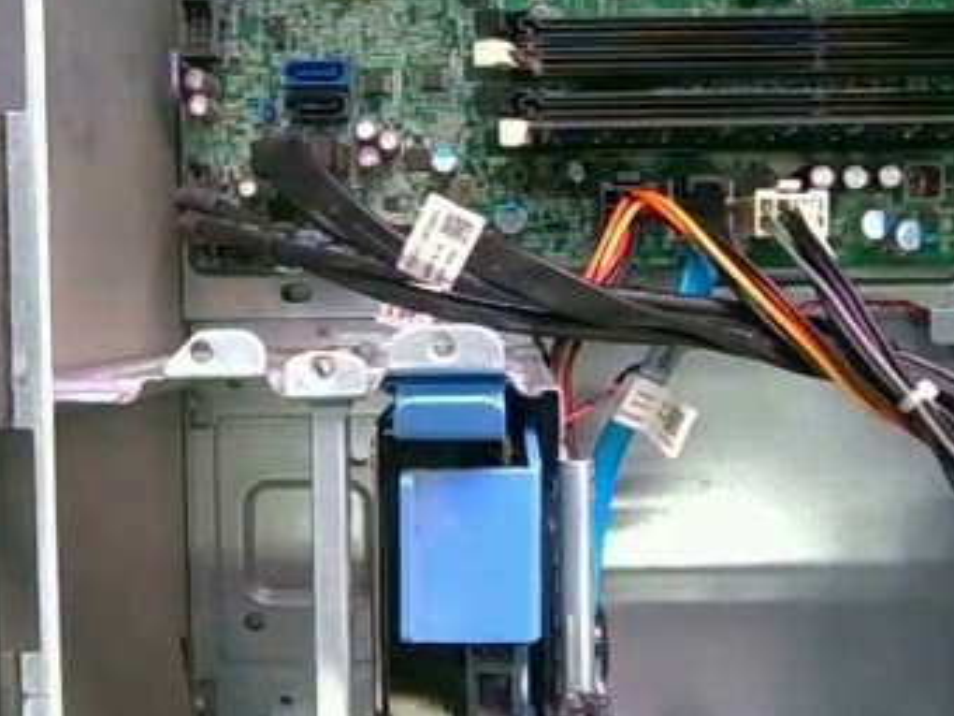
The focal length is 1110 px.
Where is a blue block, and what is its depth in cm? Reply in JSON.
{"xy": [469, 520], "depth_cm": 16.5}
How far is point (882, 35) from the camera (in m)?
0.29
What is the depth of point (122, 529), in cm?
26.1
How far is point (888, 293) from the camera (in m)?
0.31
